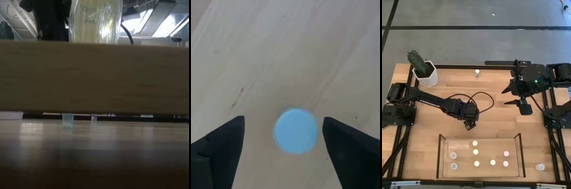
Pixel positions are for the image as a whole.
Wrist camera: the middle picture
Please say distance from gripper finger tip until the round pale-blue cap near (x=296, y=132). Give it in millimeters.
roughly 12 millimeters

